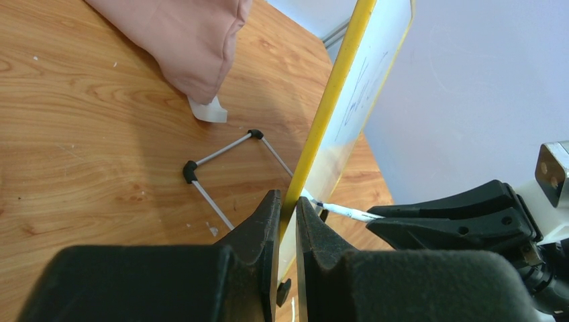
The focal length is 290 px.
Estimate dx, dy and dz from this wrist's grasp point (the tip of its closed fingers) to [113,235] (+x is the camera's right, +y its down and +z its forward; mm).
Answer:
(-135, 37, 72)

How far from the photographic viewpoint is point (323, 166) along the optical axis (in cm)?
16.2

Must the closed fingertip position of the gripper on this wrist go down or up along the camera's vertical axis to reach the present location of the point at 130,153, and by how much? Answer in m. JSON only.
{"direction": "up", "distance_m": 0.028}

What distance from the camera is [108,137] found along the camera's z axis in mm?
251

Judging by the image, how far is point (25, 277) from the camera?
0.174 m

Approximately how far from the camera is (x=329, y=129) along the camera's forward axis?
4.99 inches

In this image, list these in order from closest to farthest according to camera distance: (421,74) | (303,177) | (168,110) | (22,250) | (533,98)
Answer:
(303,177), (22,250), (168,110), (533,98), (421,74)

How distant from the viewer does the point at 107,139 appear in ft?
0.819

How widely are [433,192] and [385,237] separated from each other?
0.603m

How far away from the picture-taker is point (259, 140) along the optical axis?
1.389ft

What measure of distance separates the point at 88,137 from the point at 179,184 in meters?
0.087

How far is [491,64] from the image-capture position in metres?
0.723

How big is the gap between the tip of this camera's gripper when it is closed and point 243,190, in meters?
0.213

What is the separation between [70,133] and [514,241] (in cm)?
36.4

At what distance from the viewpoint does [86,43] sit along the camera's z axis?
0.895 ft

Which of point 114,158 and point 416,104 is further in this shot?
point 416,104

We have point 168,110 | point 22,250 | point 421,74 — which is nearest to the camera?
point 22,250

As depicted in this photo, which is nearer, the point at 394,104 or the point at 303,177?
the point at 303,177

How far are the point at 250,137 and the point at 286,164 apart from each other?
77 mm

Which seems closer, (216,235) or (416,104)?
(216,235)

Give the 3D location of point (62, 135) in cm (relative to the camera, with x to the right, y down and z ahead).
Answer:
(-17.8, -2.3, 22.4)

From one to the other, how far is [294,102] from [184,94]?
10.65 inches

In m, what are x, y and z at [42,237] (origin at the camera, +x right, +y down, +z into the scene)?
(-0.163, 0.048, 0.188)

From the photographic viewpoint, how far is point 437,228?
0.252m

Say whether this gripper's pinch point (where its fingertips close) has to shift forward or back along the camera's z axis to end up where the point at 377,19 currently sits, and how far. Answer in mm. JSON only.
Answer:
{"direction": "back", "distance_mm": 35}

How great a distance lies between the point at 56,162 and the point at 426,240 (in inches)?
12.33

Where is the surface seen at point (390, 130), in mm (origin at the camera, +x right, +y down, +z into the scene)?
(298, -99, 856)
